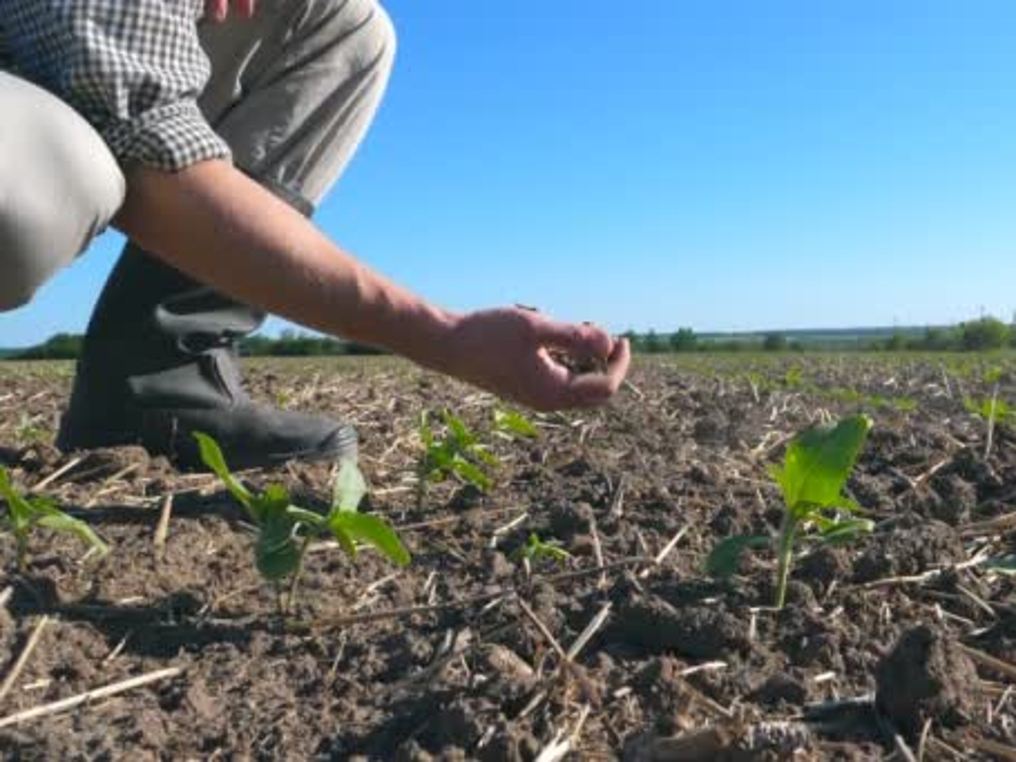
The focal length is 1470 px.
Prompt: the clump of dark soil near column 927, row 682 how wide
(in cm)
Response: Roughly 5.5 cm.

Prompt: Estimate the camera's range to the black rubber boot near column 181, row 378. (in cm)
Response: I'd estimate 132.3 cm.

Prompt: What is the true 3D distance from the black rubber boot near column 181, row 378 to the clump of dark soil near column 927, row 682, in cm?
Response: Close to 82.3 cm.

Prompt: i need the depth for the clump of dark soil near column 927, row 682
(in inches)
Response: Roughly 29.7 in.

